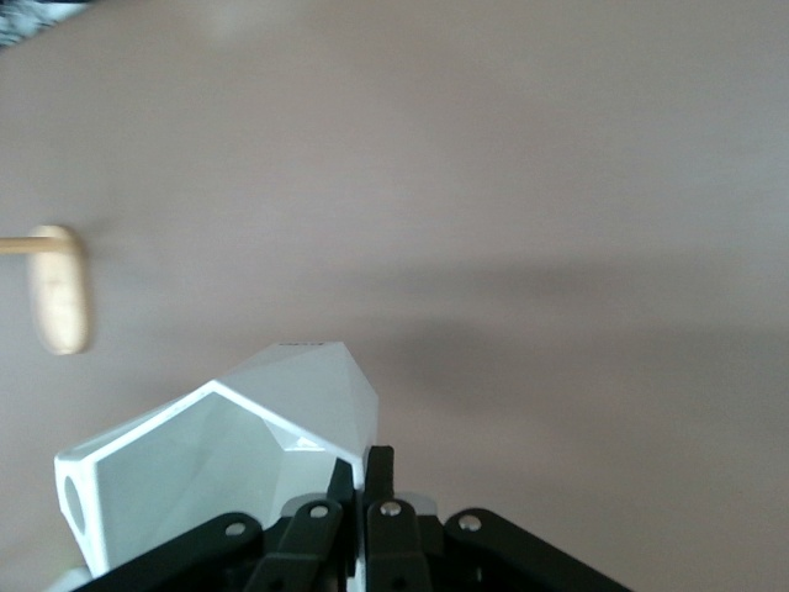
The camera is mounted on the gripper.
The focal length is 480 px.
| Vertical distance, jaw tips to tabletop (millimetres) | 266 |
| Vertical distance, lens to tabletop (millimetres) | 389 |
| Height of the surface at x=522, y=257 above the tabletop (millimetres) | 0 |
